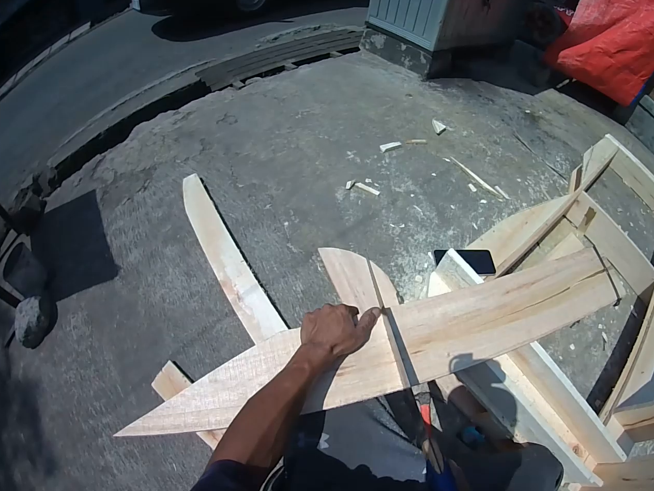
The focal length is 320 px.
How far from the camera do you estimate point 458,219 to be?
1037 mm

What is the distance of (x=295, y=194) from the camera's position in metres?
1.11

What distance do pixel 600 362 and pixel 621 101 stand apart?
7.034ft

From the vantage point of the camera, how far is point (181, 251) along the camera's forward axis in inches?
38.83

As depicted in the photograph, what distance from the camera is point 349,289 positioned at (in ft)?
2.85

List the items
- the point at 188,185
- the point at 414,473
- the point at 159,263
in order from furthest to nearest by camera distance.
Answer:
the point at 188,185 > the point at 159,263 > the point at 414,473

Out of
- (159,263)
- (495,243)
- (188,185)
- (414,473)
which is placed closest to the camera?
(414,473)

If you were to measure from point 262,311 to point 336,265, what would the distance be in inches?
9.85

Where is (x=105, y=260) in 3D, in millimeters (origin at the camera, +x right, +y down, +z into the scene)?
(-839, 41, 977)

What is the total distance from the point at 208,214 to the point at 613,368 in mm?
1510

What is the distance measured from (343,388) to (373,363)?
0.218 feet

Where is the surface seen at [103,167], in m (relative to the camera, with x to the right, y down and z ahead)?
(-1.143, -0.393, 1.267)

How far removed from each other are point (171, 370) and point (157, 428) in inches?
13.18

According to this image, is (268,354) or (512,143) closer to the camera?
(268,354)

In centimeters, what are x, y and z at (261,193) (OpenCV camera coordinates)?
(-23.9, -18.5, 111.8)

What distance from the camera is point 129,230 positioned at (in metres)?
1.03

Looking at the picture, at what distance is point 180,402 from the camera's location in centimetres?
46.9

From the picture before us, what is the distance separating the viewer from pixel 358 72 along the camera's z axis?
1.69m

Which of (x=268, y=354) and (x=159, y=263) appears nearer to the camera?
(x=268, y=354)

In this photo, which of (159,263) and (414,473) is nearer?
(414,473)

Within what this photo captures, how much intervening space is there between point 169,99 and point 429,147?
5.195ft

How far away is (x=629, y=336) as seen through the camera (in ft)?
2.42

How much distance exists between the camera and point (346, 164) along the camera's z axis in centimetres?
119.0
